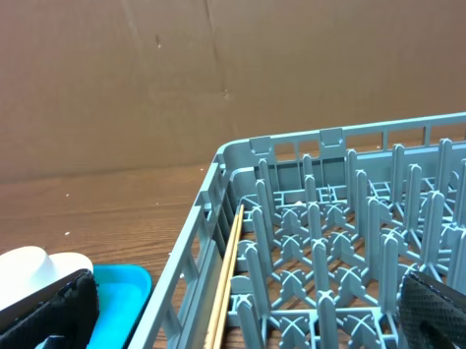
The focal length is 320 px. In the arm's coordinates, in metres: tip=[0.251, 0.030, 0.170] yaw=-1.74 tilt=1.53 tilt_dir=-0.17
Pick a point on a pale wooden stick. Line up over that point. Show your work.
Pale wooden stick: at (234, 254)
Going straight down, the gripper lands: below the picture
Offset right in the picture ≈ -0.040 m
Offset up in the picture ≈ 0.194 m
Picture right, in the arm's axes = (cos(yaw), sin(yaw)) = (cos(-1.74), sin(-1.74)) = (-0.168, -0.986)
Picture up, in the arm's axes = (-sin(yaw), cos(yaw)) = (0.986, -0.168)
Move = offset right * picture right + offset up * picture up = -0.040 * (-0.168, -0.986) + 0.194 * (0.986, -0.168) = (0.198, 0.007) m
Goal = tip + move = (0.251, 0.030) + (0.198, 0.007) = (0.449, 0.037) m
Distance to move = sqrt(0.198^2 + 0.007^2) = 0.198 m
Already lined up (within 0.02 m)? 0.198 >= 0.02, so no
